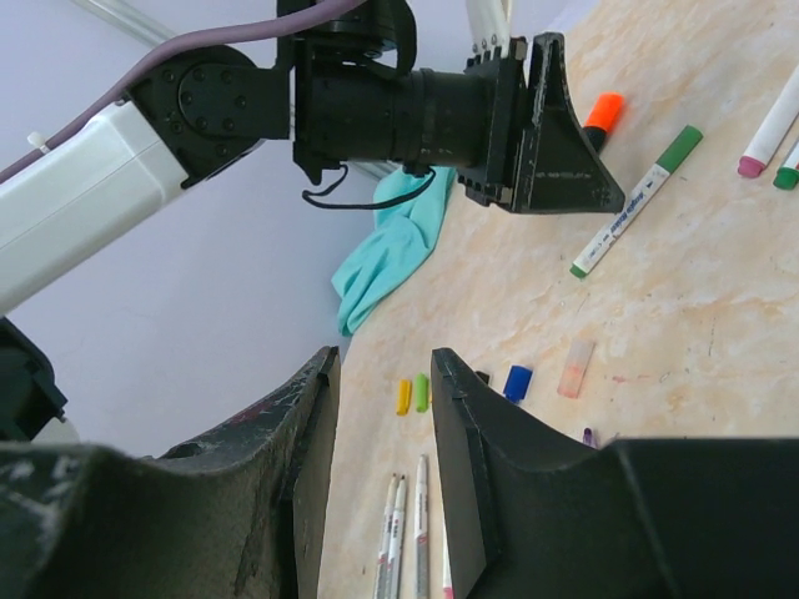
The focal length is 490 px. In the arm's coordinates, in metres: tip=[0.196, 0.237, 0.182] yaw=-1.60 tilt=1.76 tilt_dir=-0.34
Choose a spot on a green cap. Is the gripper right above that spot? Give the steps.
Green cap: at (689, 137)
Going straight down, the gripper lands at: (747, 550)
Gap right in the picture ≈ 0.131 m (measured in the arm's xy plane; from this camera angle, the point appears left of the landing spot)
Gap up in the picture ≈ 0.211 m
Picture right, in the arm's axes = (cos(yaw), sin(yaw)) = (cos(-1.60), sin(-1.60)) = (-0.029, -1.000)
Picture up, in the arm's axes = (-sin(yaw), cos(yaw)) = (1.000, -0.029)
Move = gap right × picture right + gap up × picture up = 0.131 × (-0.029, -1.000) + 0.211 × (1.000, -0.029) = (0.207, -0.137) m
Target = tip + move = (0.196, 0.237) + (0.207, -0.137) = (0.403, 0.100) m
Distance to move = √(0.207² + (-0.137)²) = 0.248 m
Lined up (within 0.02 m)? 0.248 ≥ 0.02, so no
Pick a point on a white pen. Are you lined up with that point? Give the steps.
White pen: at (420, 523)
Going straight down, the gripper lands at: (747, 550)
Gap right in the picture ≈ -0.204 m
Gap up in the picture ≈ 0.134 m
Picture right, in the arm's axes = (cos(yaw), sin(yaw)) = (cos(-1.60), sin(-1.60)) = (-0.029, -1.000)
Picture up, in the arm's axes = (-sin(yaw), cos(yaw)) = (1.000, -0.029)
Move = gap right × picture right + gap up × picture up = -0.204 × (-0.029, -1.000) + 0.134 × (1.000, -0.029) = (0.140, 0.200) m
Target = tip + move = (0.196, 0.237) + (0.140, 0.200) = (0.336, 0.437) m
Distance to move = √(0.140² + 0.200²) = 0.244 m
Lined up (within 0.02 m)? 0.244 ≥ 0.02, so no
